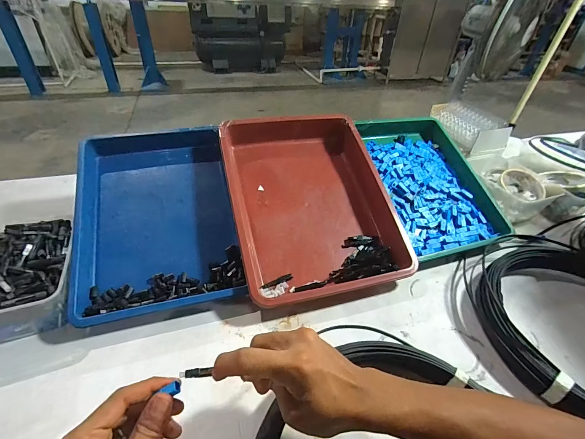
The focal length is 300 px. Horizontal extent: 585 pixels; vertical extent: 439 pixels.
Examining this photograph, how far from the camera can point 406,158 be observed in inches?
25.17

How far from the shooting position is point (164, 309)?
41.9 cm

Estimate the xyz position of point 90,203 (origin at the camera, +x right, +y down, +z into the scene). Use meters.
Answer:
(-0.313, -0.025, 0.467)

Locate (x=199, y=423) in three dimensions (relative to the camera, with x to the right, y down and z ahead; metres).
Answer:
(-0.101, 0.219, 0.325)

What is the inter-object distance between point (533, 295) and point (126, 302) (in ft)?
2.026

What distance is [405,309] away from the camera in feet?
1.486

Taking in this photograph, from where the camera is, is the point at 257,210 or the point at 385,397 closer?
the point at 385,397

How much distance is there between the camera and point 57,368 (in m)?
0.362

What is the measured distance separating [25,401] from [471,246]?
626 mm

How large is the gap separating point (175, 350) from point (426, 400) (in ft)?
0.971

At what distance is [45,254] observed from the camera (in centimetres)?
39.5

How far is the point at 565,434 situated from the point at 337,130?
53.3cm

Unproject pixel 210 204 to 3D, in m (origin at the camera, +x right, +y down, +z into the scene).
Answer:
(-0.142, -0.025, 0.520)

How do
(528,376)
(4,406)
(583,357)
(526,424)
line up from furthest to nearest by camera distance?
(583,357) > (528,376) > (4,406) > (526,424)

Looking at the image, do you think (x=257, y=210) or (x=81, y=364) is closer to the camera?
(x=81, y=364)

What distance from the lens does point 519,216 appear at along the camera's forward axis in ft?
2.034

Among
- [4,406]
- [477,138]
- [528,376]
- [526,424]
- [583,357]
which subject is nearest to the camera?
[526,424]

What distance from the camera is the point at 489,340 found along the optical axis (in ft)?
1.346

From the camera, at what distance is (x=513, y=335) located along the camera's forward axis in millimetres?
382

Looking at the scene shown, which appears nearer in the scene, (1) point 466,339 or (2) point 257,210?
(1) point 466,339

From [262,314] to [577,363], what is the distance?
426 millimetres

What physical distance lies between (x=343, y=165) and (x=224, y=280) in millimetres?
327

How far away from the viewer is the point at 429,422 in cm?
24.4
